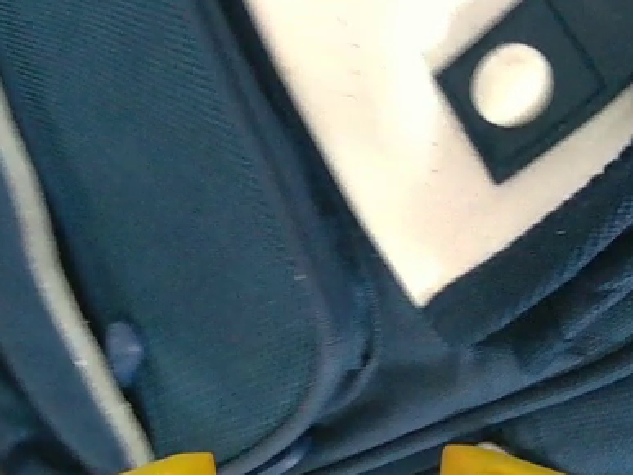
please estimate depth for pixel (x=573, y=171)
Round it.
The camera is 0.10 m from pixel (x=573, y=171).
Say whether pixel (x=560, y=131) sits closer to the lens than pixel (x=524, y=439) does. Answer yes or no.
yes
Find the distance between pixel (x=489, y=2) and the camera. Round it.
0.11 m or so.
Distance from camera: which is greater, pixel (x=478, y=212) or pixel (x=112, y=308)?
Pixel (x=112, y=308) sits farther back.
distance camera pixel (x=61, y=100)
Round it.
Estimated at 0.21 m.
